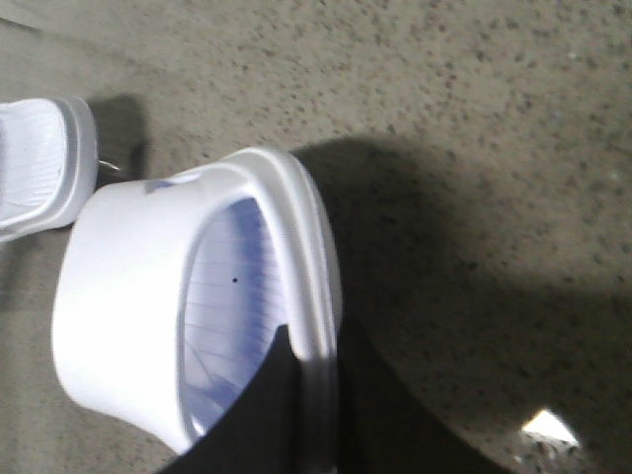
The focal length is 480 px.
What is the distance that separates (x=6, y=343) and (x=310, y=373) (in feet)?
1.762

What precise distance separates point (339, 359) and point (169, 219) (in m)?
0.065

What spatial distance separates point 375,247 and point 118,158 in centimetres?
24.7

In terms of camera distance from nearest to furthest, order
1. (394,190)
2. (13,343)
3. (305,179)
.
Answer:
(305,179) < (394,190) < (13,343)

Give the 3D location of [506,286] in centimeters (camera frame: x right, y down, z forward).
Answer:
(5.3, 1.7, 13.9)

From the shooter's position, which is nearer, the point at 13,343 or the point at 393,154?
the point at 393,154

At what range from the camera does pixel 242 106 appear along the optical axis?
24.3 cm

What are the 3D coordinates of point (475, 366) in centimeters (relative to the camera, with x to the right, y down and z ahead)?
(4.6, 4.1, 14.3)

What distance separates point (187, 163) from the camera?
10.94 inches

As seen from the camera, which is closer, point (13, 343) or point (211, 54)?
point (211, 54)

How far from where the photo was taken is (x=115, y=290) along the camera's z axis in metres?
0.135

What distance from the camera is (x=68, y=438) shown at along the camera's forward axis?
36.6 centimetres

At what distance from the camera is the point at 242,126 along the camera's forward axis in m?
0.242

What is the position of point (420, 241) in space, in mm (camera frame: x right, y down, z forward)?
(33, 5, 160)

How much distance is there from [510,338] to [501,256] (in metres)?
0.023

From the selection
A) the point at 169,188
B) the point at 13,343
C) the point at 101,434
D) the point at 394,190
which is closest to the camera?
the point at 169,188

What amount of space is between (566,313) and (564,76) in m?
0.064

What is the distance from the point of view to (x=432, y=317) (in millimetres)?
154

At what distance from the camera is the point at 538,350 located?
0.131 m

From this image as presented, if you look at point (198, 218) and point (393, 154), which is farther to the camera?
point (393, 154)

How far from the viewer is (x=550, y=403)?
0.418 ft

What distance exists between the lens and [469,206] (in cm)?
14.9

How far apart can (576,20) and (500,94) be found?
0.026 metres
